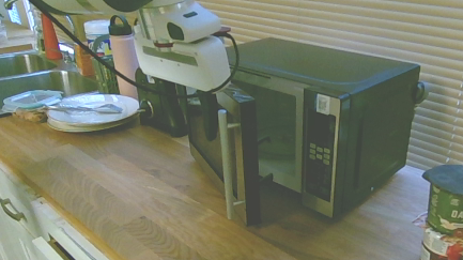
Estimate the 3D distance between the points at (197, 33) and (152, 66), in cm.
15.8
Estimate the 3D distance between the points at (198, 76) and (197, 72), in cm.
0.7
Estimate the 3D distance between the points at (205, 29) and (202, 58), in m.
0.04
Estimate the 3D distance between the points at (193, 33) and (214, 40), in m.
0.04
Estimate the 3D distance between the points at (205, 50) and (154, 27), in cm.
8.3
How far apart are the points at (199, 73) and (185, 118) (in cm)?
15.9
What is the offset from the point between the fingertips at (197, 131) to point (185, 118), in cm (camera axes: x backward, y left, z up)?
-2.1, 2.6, 2.6
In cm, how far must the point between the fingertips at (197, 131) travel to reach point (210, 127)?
5.8
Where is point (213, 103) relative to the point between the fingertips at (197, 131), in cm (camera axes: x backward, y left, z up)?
6.9, -4.0, 3.6
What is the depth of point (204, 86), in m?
0.64
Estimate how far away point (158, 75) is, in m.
0.71
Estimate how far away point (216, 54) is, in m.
0.61
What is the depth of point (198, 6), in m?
0.63
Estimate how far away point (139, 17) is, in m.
0.61
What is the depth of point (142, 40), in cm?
68.5
